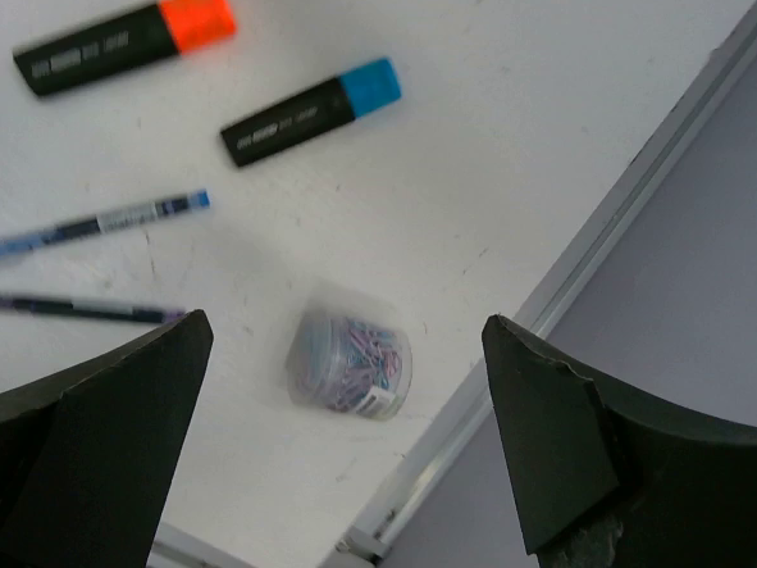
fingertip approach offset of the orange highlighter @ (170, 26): 16.4 centimetres
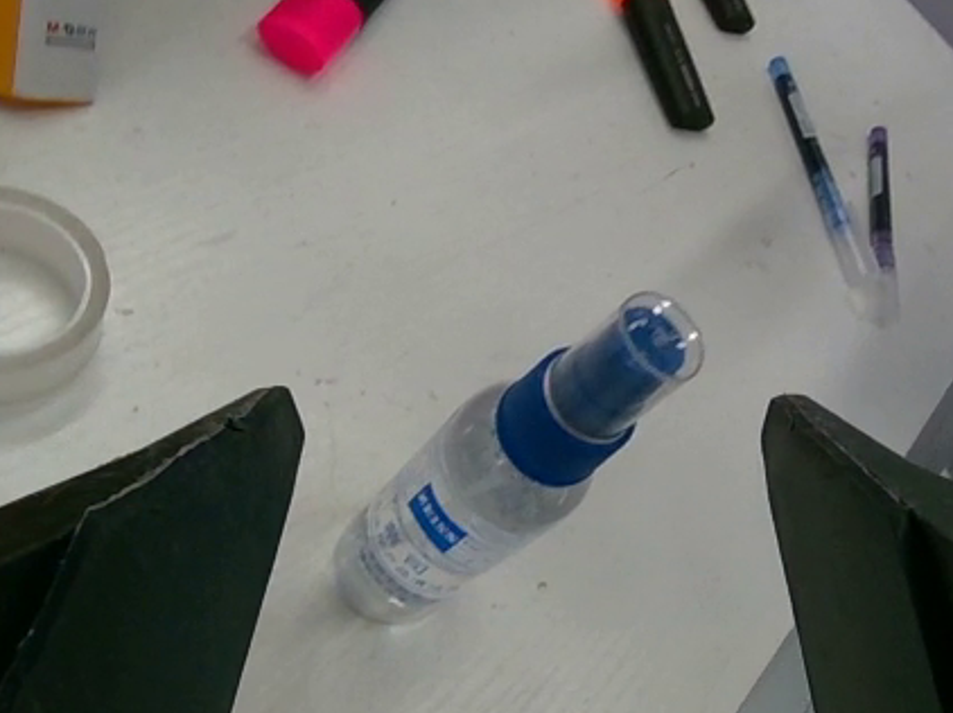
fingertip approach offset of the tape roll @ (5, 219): 7.6 centimetres
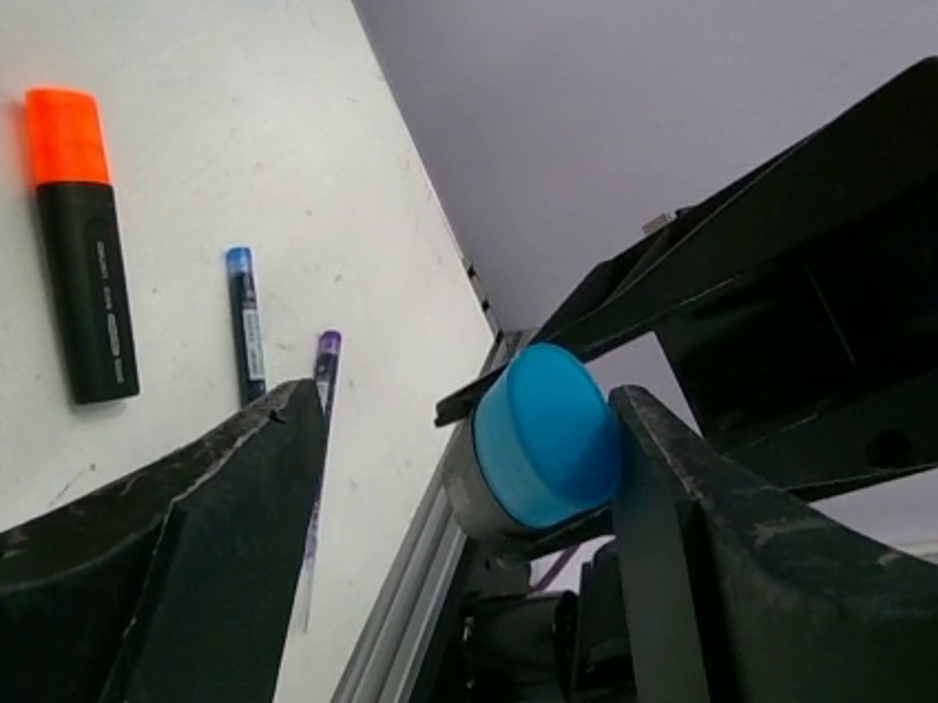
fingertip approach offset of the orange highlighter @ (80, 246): 11.0 centimetres
